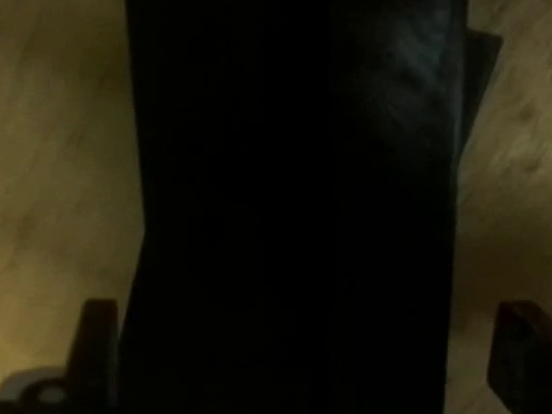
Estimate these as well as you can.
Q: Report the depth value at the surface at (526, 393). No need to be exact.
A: about 15 cm
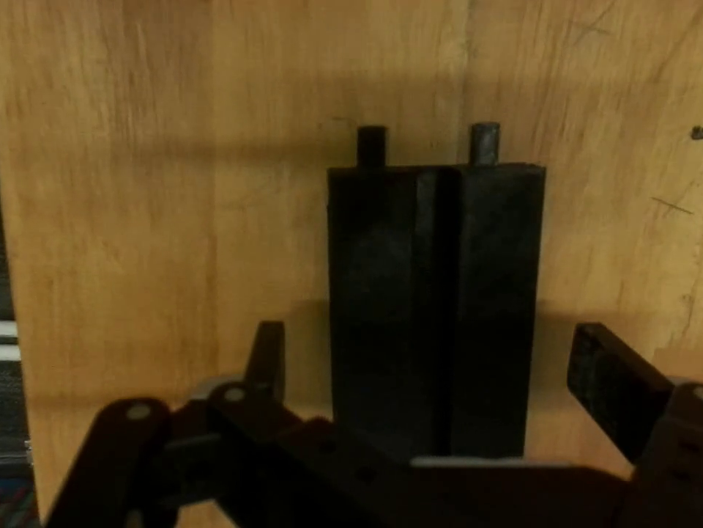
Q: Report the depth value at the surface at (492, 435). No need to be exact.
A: about 18 cm
